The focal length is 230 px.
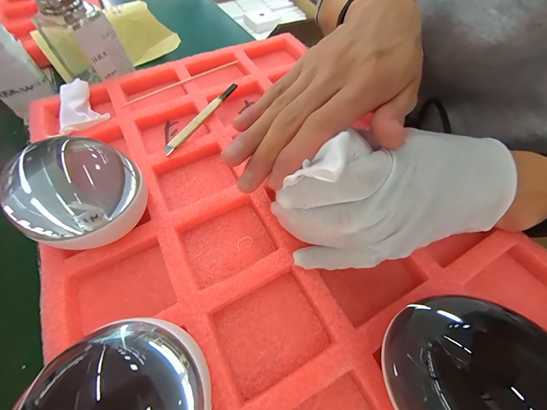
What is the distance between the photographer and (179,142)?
0.220 metres

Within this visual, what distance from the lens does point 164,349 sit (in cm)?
11.4

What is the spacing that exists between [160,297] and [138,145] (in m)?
0.145

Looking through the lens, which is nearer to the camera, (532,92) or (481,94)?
(532,92)

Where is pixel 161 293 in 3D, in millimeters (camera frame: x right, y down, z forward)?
(-82, 65, 169)

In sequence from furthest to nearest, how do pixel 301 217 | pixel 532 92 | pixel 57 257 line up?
pixel 532 92 → pixel 57 257 → pixel 301 217

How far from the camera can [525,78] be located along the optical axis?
0.184 meters

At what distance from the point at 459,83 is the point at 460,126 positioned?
0.049 metres

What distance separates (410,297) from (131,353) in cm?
16.6

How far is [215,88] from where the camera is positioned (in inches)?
10.46

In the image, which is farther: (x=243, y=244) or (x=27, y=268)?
(x=27, y=268)

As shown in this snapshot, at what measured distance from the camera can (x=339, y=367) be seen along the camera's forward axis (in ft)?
0.444

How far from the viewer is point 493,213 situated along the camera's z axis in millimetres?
160

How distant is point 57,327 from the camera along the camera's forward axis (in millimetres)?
146

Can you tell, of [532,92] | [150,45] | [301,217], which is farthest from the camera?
[150,45]

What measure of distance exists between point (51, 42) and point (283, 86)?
28.2 cm

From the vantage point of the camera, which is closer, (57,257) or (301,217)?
(301,217)

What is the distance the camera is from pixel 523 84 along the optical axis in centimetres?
18.9

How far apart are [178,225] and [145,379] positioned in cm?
10.1

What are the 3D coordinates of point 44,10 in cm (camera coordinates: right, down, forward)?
(-22.4, -19.1, 22.6)

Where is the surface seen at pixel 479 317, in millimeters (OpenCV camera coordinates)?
(97, 53, 108)

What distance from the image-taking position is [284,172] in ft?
0.452

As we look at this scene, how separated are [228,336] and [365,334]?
0.088 m
